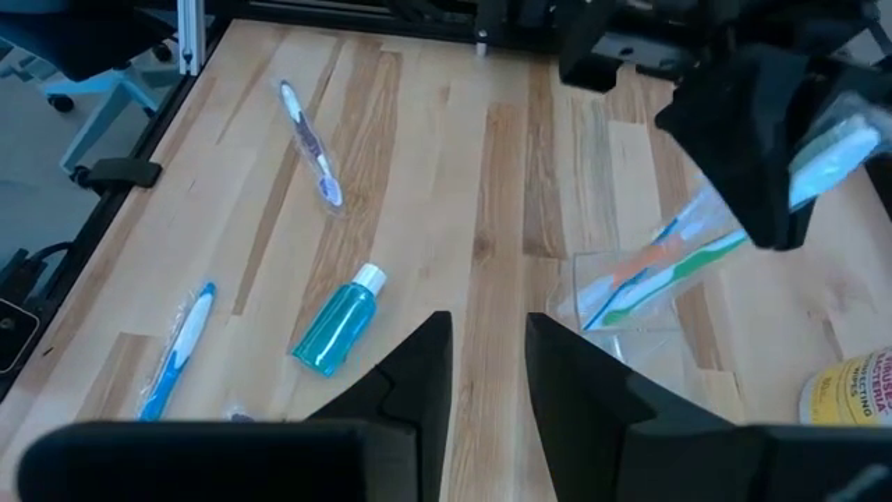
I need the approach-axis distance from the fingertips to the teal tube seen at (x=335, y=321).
Around 204 millimetres to go.
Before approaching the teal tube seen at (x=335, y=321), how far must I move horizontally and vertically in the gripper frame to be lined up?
It's 94 millimetres to the left and 112 millimetres down in the gripper's frame.
